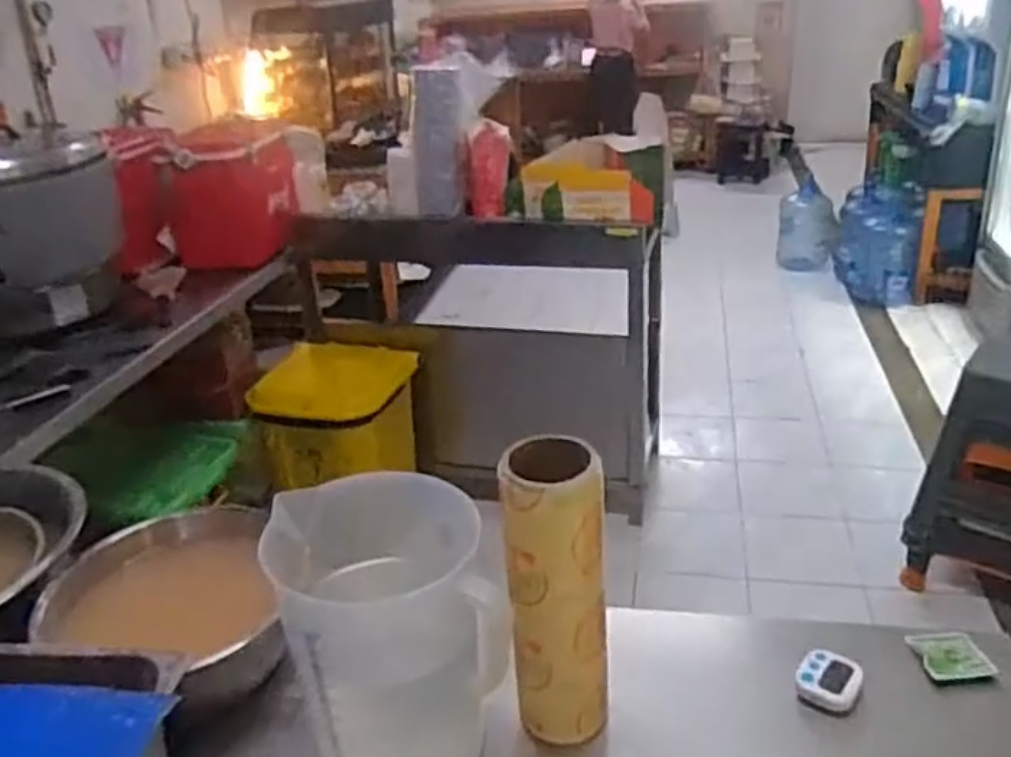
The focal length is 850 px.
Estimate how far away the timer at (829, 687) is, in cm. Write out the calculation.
Opposite edges: (796, 669), (861, 694)
Actual size ≈ 7.2 cm
Apparent size = sqrt((861 - 796)^2 + (694 - 669)^2) = 70 px
Depth = focal length * actual size / apparent size = 850 * 7.2 / 70 = 87.4 cm
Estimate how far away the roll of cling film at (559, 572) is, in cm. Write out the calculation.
Opposite edges: (549, 435), (557, 746)
Actual size ≈ 29.8 cm
Apparent size = sqrt((557 - 549)^2 + (746 - 435)^2) = 311 px
Depth = focal length * actual size / apparent size = 850 * 29.8 / 311 = 81.4 cm
